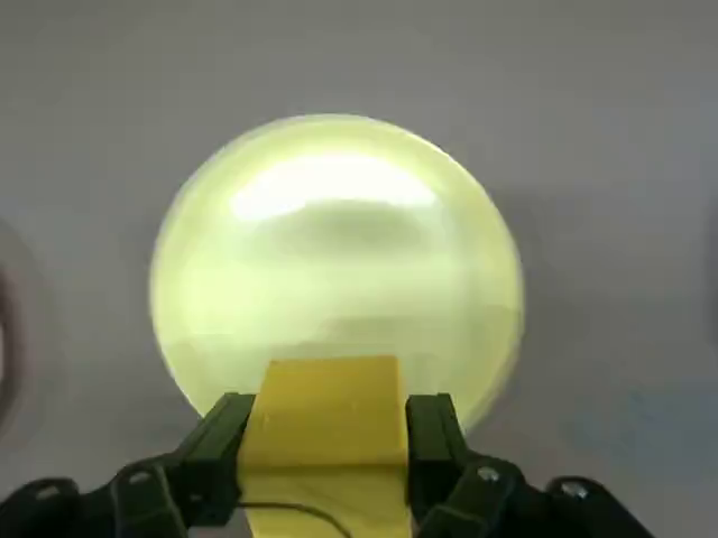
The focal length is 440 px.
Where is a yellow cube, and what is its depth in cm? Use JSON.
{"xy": [328, 427], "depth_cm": 12.1}
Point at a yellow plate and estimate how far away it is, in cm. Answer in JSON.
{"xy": [337, 258], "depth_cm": 23.2}
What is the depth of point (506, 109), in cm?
22.6
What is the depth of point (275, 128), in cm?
21.4
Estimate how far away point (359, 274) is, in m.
0.23
